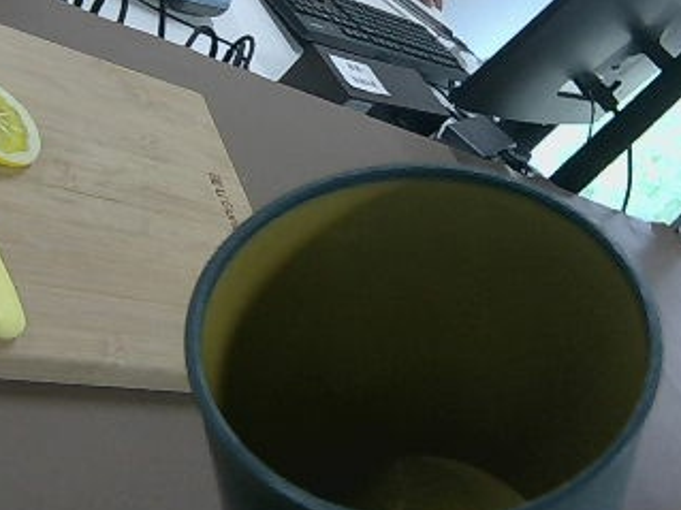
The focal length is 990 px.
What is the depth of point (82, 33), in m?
0.67
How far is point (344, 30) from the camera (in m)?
1.30
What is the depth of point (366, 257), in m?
0.19
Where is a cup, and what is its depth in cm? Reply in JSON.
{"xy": [423, 351], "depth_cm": 20.4}
